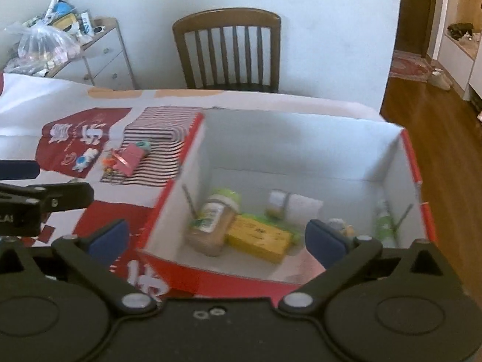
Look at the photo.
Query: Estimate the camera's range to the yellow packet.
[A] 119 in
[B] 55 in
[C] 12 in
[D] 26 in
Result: C
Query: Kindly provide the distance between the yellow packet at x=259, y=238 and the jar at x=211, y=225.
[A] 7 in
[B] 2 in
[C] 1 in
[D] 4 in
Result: B
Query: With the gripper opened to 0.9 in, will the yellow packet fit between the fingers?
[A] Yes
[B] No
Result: B
